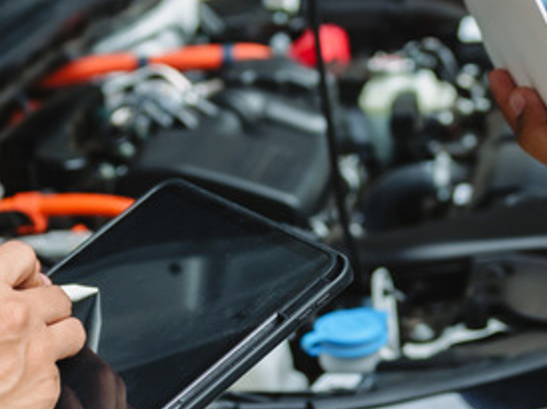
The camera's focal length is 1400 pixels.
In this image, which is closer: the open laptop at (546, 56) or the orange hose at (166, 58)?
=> The open laptop.
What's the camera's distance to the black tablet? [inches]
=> ~27 inches.
